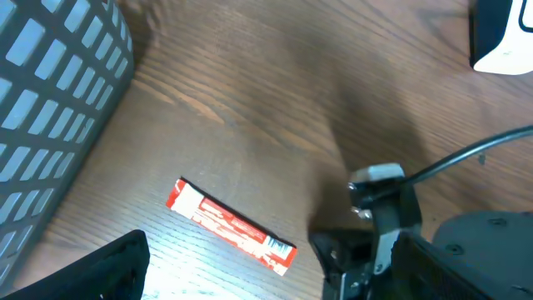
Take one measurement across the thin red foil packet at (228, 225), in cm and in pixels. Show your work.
Physical span ≈ 16.1 cm
Edge pixels: (172, 191), (290, 263)
Apparent span = sqrt((290 - 172)^2 + (263 - 191)^2) = 138 px
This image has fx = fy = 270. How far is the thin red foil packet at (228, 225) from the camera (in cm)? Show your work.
Distance from the camera = focal length * physical span / apparent span = 270 * 16.1 / 138 = 31.5 cm
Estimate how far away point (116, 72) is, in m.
0.276
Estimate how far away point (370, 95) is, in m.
0.355
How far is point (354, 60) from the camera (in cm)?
36.0
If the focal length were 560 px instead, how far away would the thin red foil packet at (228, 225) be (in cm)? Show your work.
Distance from the camera = focal length * physical span / apparent span = 560 * 16.1 / 138 = 65.3 cm
